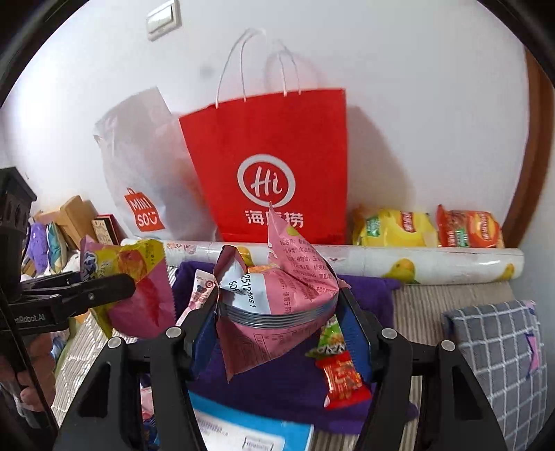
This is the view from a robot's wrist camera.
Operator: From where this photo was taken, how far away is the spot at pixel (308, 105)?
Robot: 212 millimeters.
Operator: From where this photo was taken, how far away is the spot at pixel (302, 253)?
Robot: 94 millimeters.
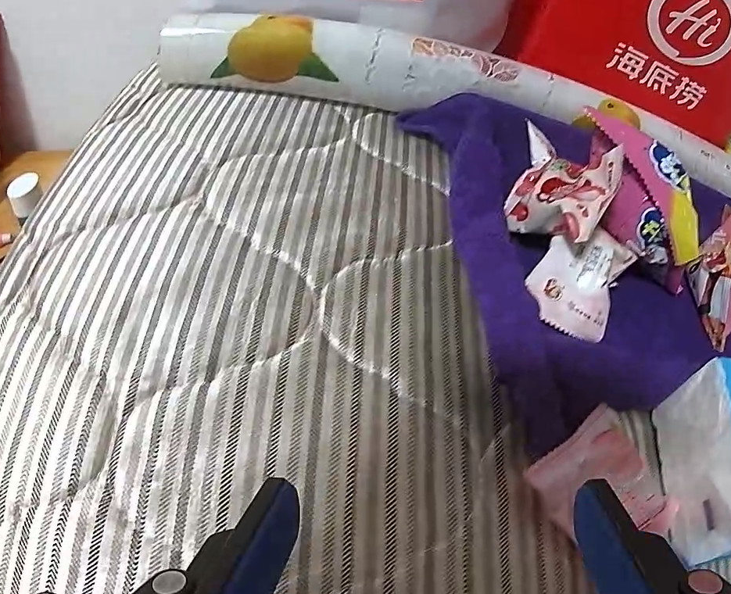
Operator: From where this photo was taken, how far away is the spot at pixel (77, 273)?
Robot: 208 millimeters.
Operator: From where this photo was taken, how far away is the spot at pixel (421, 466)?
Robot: 183 millimeters.
